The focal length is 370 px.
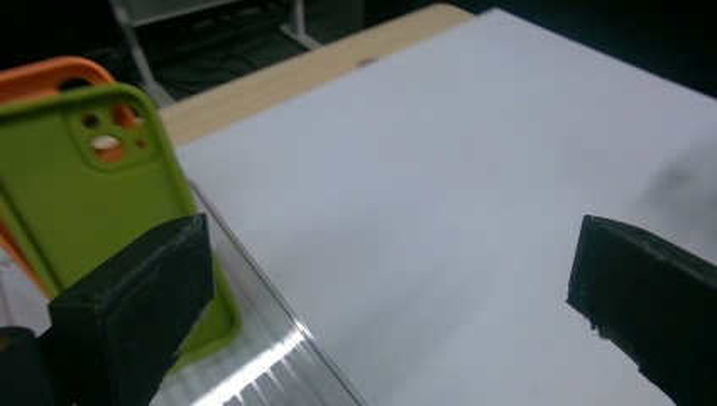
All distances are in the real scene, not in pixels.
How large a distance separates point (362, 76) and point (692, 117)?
376 millimetres

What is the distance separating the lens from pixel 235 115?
1.317 ft

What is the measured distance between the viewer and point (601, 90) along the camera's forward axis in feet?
1.43

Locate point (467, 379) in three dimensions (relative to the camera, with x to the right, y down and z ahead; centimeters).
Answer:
(6.6, 10.7, 22.3)

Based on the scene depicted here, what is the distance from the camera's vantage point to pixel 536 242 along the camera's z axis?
0.954 feet

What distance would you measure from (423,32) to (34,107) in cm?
49.9

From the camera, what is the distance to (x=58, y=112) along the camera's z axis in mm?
162

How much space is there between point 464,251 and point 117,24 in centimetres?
165.1

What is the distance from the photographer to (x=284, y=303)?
24.6cm

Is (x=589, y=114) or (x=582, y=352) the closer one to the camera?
(x=582, y=352)

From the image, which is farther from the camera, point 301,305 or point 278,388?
point 301,305

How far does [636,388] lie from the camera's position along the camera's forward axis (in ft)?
0.74

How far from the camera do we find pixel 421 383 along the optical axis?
220 millimetres

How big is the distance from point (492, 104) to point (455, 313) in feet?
0.84

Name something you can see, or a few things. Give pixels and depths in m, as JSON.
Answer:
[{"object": "green case", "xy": [92, 195], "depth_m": 0.177}, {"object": "orange case", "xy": [48, 76], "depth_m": 0.168}, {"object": "rack", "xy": [269, 362], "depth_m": 0.221}]

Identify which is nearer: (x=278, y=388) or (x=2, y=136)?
(x=2, y=136)

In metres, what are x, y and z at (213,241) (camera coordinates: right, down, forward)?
(-0.108, 0.028, 0.274)

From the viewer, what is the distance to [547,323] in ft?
0.81
